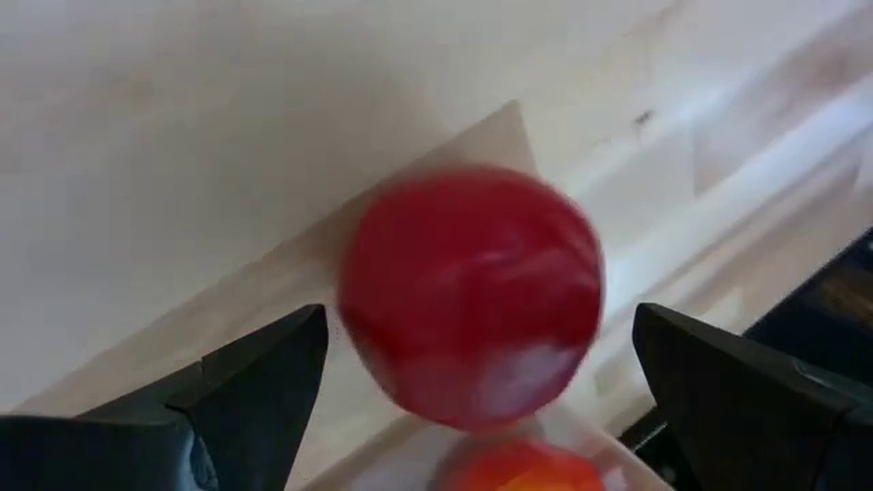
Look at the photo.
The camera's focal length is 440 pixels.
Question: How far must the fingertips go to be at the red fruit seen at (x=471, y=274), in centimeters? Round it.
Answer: approximately 2 cm

